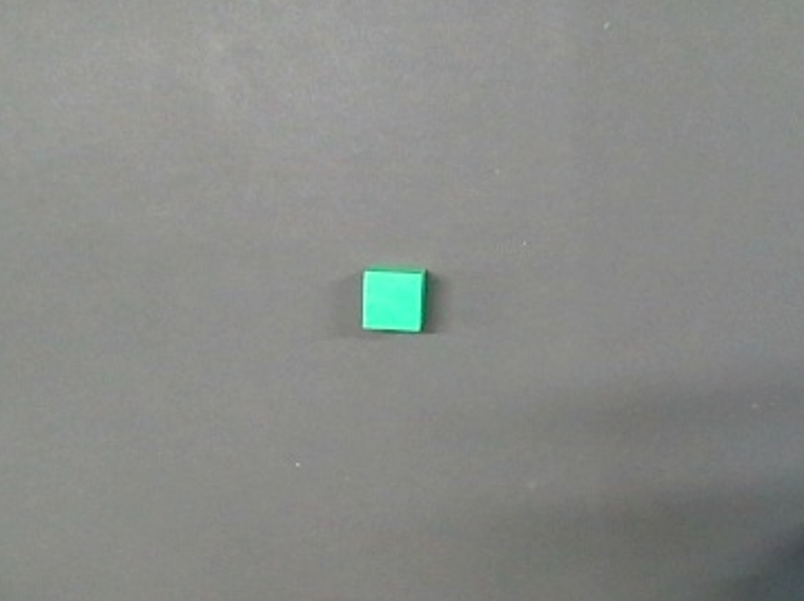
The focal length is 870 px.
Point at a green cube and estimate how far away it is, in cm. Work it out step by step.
Pixel: (395, 290)
Opposite edges: (391, 331), (395, 267)
Span in pixels = sqrt((395 - 391)**2 + (331 - 267)**2) = 64 px
Physical span ~ 4.0 cm
Depth = focal length * physical span / span in pixels = 870 * 4.0 / 64 = 54.4 cm
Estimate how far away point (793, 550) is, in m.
0.60
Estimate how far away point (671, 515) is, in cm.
59.4
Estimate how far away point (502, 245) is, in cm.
54.8
